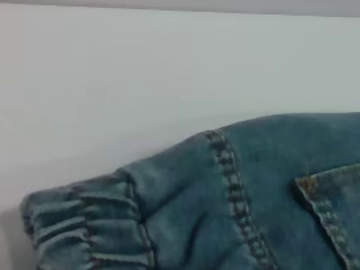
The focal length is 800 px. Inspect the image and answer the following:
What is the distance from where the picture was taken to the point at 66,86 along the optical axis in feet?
1.175

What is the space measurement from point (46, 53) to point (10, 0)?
1.36 inches

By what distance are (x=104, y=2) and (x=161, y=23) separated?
0.103ft

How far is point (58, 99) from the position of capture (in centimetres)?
35.1

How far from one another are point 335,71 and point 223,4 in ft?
0.249

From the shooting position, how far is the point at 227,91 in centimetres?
39.9

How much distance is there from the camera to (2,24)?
14.43 inches

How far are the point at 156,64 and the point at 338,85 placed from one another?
0.372 ft

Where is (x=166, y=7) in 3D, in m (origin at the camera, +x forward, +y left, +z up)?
(0.417, 0.007, 0.067)

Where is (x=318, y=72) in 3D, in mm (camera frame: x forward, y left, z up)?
(441, -77, 34)

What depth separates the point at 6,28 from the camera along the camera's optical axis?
14.42 inches

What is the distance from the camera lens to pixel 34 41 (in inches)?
14.48

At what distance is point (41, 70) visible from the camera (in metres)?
0.358

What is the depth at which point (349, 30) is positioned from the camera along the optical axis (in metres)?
0.475

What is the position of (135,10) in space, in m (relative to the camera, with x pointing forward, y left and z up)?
(0.408, 0.023, 0.063)

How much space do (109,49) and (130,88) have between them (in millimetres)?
25

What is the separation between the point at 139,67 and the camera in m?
0.384

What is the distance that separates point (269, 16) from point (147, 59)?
0.314ft
